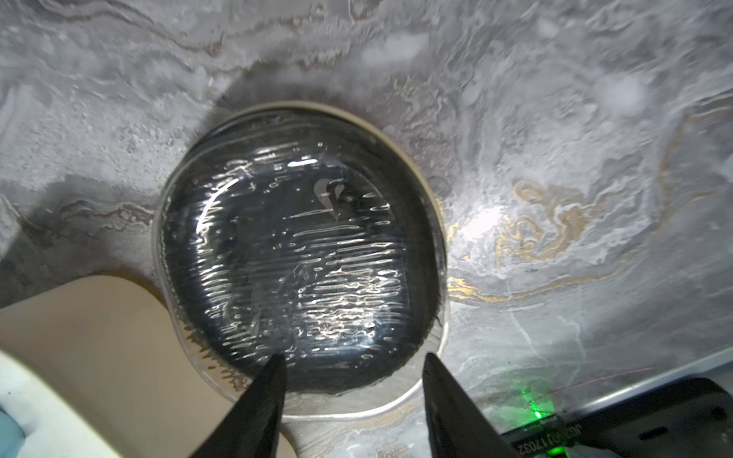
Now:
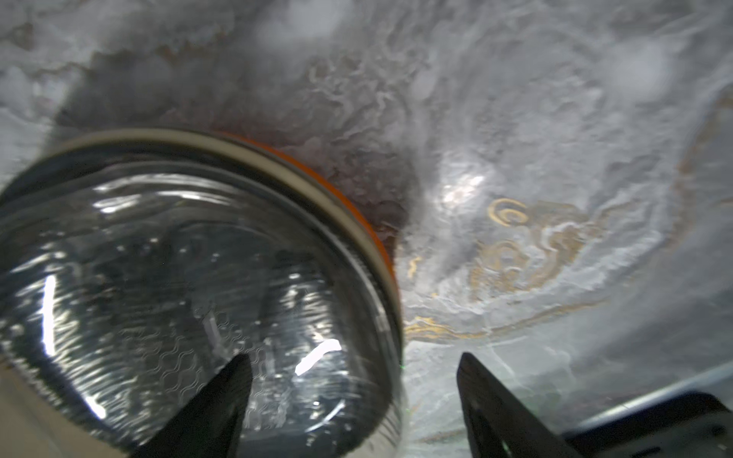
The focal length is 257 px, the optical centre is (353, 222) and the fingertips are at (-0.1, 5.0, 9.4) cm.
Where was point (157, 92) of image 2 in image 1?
[289, 88]
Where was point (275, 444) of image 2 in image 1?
[330, 364]
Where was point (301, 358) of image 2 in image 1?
[365, 286]
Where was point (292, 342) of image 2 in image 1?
[361, 268]
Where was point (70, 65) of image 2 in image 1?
[237, 68]
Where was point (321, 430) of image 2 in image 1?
[369, 354]
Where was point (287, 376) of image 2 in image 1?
[351, 301]
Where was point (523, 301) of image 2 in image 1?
[539, 270]
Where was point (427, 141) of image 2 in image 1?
[469, 133]
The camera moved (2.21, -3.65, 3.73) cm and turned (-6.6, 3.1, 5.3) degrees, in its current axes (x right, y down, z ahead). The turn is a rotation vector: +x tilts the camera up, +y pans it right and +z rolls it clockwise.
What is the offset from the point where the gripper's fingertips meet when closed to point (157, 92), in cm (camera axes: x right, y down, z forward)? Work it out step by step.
Same point in image 1: (289, 88)
Lens distortion: small
With the camera's turn undone = (289, 88) rotated by (6.6, -3.1, -5.3) degrees = (254, 53)
Shift in x = 254 - 157 = 97 px
Pixels from centre = 254 - 353 = -99 px
Depth = (focal length · move right - pixels from centre · move ahead) / shift = (257 · 2.21 - (-99) · 3.73) / 97 = (567.97 - (-369.27)) / 97 = 937.24 / 97 = 9.7 cm
Right of the camera ≈ -7.4 cm
Down from the camera ≈ -4.6 cm
Offset = (right, down, depth) - fingertips = (-7.4, -4.6, 9.7) - (-0.1, 5.0, 9.4) = (-7.3, -9.6, 0.3) cm
Is that point where the fingertips would close? no
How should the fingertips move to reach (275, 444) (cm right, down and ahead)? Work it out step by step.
Same point in image 1: (330, 364)
Lens distortion: small
With the camera's turn undone = (330, 364) rotated by (6.6, -3.1, -5.3) degrees = (329, 330)
Shift in y = 330 - 444 = -114 px
Pixels from centre = 330 - 222 = 108 px
Depth = (focal length · move down - pixels from centre · move ahead) / shift = (257 · (-3.65) - 108 · 3.73) / (-114) = (-938.05 - 402.84) / (-114) = -1340.89 / (-114) = 11.8 cm
Right of the camera ≈ -3.6 cm
Down from the camera ≈ 9.6 cm
Offset = (right, down, depth) - fingertips = (-3.6, 9.6, 11.8) - (-0.1, 5.0, 9.4) = (-3.5, 4.6, 2.4) cm
Is that point where the fingertips would close? no
